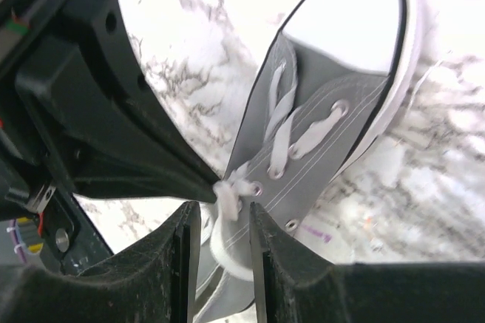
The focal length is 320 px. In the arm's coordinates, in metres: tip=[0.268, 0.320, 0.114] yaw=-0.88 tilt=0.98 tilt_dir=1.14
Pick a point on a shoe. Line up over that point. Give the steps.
Shoe: at (336, 71)
Spot straight below the gripper: (270, 197)
Offset right in the picture ≈ 0.037 m
Offset up in the picture ≈ 0.069 m
Picture right, in the arm's axes = (cos(yaw), sin(yaw)) = (cos(-0.88), sin(-0.88)) = (0.637, -0.771)
Picture up, in the arm's axes = (-sin(yaw), cos(yaw)) = (0.771, 0.637)
Move = offset right × picture right + offset up × picture up = 0.037 × (0.637, -0.771) + 0.069 × (0.771, 0.637) = (0.077, 0.015) m
Goal = tip + move = (0.268, 0.320) + (0.077, 0.015) = (0.345, 0.335) m
Distance to move = √(0.077² + 0.015²) = 0.078 m
Lined up already (within 0.02 m)? 0.078 ≥ 0.02, so no
